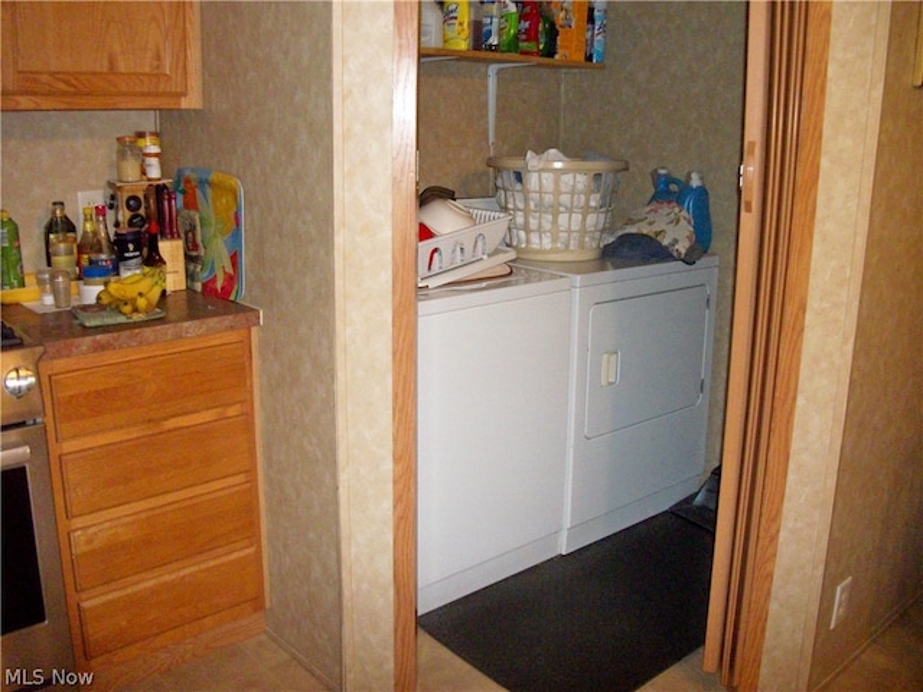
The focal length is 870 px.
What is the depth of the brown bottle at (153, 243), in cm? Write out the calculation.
Opposite edges: (149, 221), (158, 268)
Physical span ≈ 12.7 cm
Apparent span = √((158 - 149)² + (268 - 221)²) = 48 px
Depth = focal length × physical span / apparent span = 870 × 12.7 / 48 = 230.2 cm
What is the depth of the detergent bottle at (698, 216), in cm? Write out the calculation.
Opposite edges: (693, 171), (704, 254)
Physical span ≈ 28.0 cm
Apparent span = √((704 - 693)² + (254 - 171)²) = 84 px
Depth = focal length × physical span / apparent span = 870 × 28.0 / 84 = 290.0 cm
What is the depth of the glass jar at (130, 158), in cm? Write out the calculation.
Opposite edges: (127, 135), (129, 182)
Physical span ≈ 12.8 cm
Apparent span = √((129 - 127)² + (182 - 135)²) = 47 px
Depth = focal length × physical span / apparent span = 870 × 12.8 / 47 = 236.9 cm
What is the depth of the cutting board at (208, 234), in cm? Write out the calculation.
Opposite edges: (208, 169), (208, 295)
Physical span ≈ 32.1 cm
Apparent span = 295 - 169 = 126 px
Depth = focal length × physical span / apparent span = 870 × 32.1 / 126 = 221.6 cm
